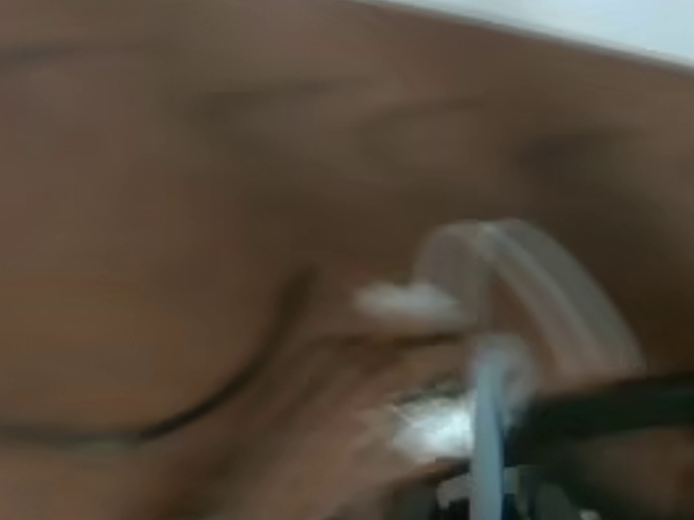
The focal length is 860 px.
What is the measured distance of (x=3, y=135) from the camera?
0.444m

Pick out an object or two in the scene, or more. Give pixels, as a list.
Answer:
- white cable [492, 426]

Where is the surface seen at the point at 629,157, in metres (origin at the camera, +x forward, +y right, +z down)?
(0.563, 0.193, -0.070)

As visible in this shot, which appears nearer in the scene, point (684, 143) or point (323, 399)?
point (323, 399)

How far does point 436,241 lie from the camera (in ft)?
1.616

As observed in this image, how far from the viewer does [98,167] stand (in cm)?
45.1

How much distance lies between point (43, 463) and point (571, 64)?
16.02 inches

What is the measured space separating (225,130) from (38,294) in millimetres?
129

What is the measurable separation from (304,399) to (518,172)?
201 mm

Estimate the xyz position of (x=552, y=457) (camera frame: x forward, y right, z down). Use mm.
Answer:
(215, 53, 50)

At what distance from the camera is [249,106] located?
19.32 inches

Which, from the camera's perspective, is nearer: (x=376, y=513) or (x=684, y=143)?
(x=376, y=513)

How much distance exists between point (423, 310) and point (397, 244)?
0.040m

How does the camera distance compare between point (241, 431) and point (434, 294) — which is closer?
point (241, 431)

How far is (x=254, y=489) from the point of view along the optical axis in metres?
0.412

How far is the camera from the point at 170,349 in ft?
1.399

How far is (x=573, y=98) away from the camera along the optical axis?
1.863 feet

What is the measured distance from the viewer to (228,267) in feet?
1.478
